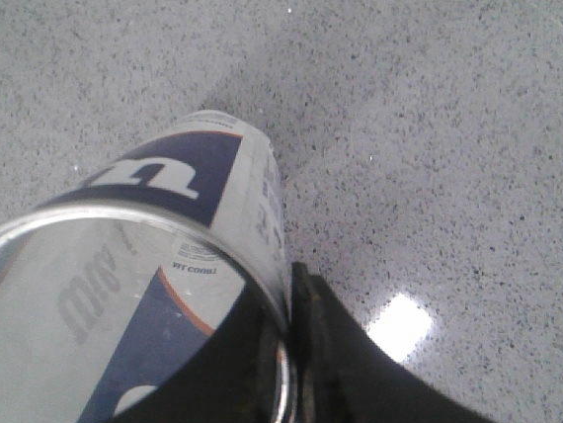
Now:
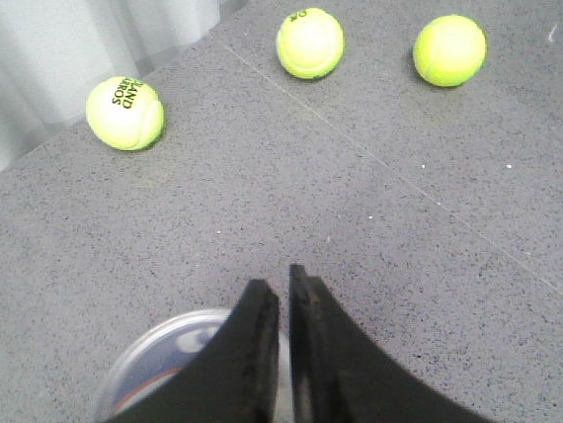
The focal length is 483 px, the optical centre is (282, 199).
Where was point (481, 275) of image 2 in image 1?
[483, 16]
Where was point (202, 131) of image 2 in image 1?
out of view
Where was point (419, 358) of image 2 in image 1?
[403, 116]
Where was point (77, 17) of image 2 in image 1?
out of view
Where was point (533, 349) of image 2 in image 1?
[536, 99]
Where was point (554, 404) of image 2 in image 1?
[553, 157]
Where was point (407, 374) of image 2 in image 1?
on the gripper
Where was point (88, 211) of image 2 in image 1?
out of view
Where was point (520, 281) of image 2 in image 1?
[529, 21]
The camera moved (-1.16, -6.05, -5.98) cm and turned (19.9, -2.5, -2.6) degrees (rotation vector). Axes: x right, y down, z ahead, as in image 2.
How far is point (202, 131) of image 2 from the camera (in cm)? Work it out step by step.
In image 1: out of view, so can't triangulate
Depth ≈ 49.3 cm
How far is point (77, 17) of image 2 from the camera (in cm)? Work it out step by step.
In image 1: out of view, so can't triangulate
Depth ≈ 43.5 cm
